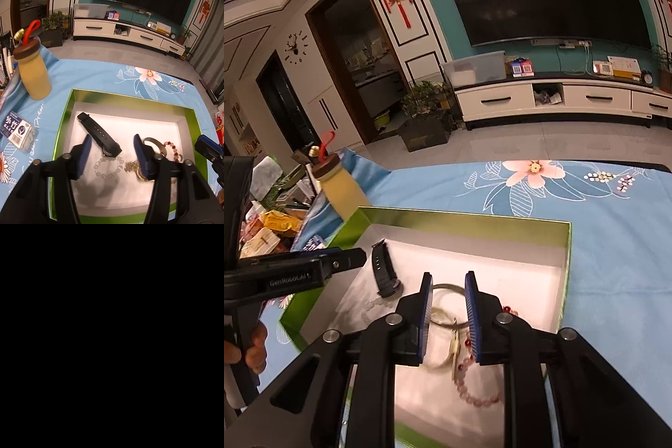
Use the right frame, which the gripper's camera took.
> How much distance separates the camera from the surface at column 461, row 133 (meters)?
1.727
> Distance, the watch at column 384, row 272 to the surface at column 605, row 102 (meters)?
1.806
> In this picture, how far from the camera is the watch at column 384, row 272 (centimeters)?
24.5
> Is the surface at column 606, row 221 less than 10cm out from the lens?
No.
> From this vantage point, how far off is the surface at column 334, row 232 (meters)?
0.402
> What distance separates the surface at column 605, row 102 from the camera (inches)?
42.5
